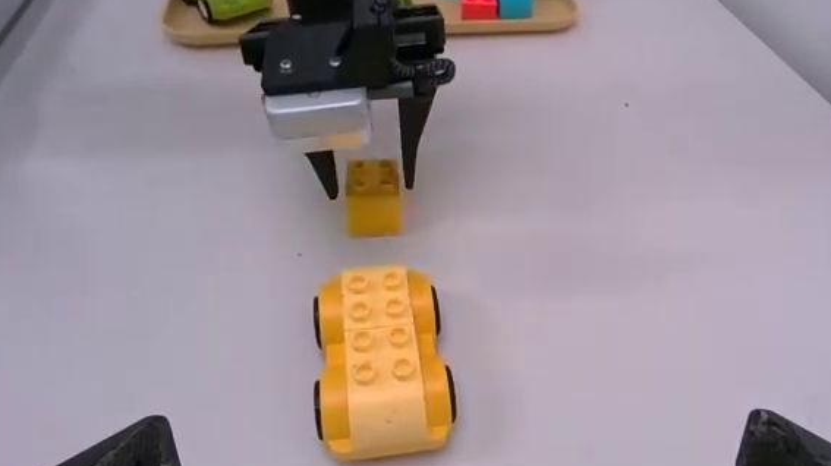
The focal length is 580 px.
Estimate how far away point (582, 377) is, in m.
0.290
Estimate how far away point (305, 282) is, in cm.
32.2
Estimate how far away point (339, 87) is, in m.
0.249
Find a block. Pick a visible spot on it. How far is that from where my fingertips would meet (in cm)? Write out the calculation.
Where the fingertips would meet: at (460, 445), depth ≈ 9.5 cm
Block: at (375, 198), depth ≈ 33.9 cm
Forward = object depth - fingertip depth = 33.9 - 9.5 = 24.4 cm
Right of the fingertips ≈ -4.8 cm
Down from the fingertips ≈ -5.6 cm
Distance = √(forward² + right² + down²) = √(24.4² + (-4.8)² + (-5.6)²) = 25.5 cm
